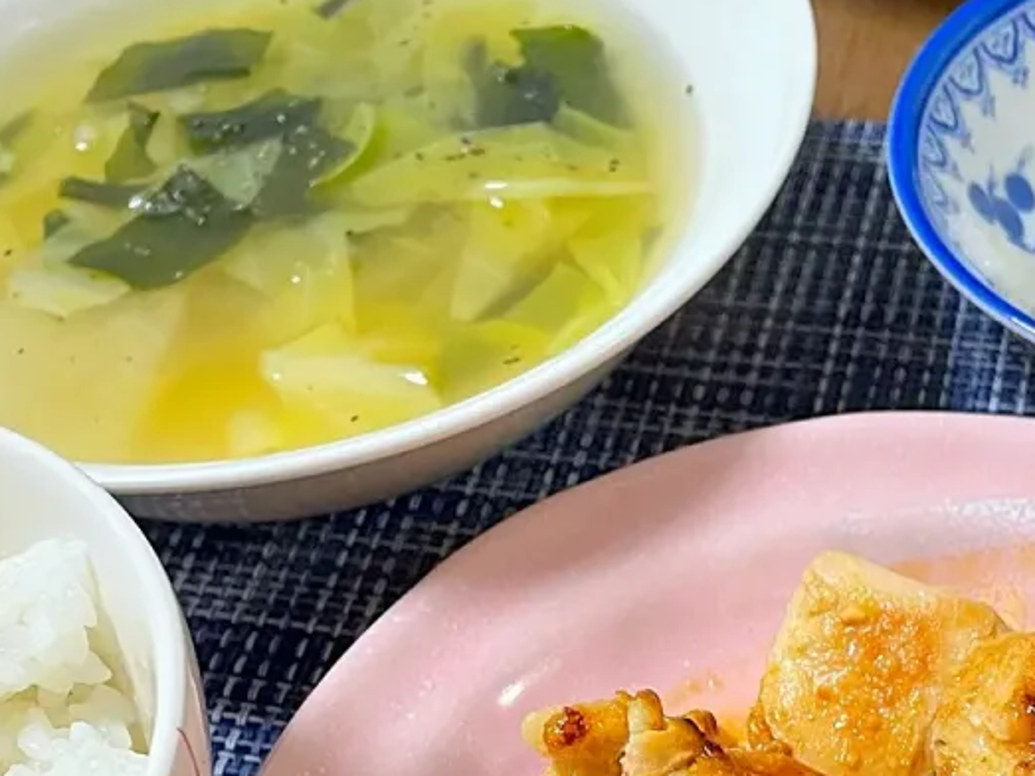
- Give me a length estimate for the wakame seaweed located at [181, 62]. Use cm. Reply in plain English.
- Tip to tip, the wakame seaweed located at [181, 62] measures about 3.2 centimetres.
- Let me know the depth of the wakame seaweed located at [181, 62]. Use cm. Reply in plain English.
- The picture puts the wakame seaweed located at [181, 62] at a depth of 46.7 centimetres.
